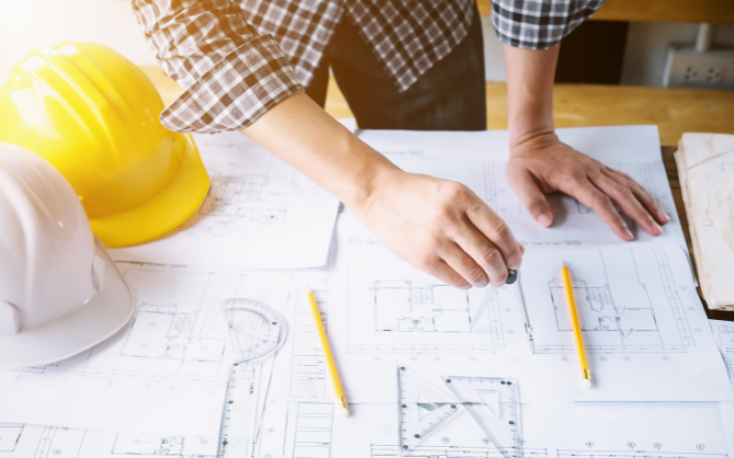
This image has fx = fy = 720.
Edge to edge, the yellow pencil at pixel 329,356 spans 0.7 cm.
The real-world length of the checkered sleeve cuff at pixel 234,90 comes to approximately 15.6 cm.
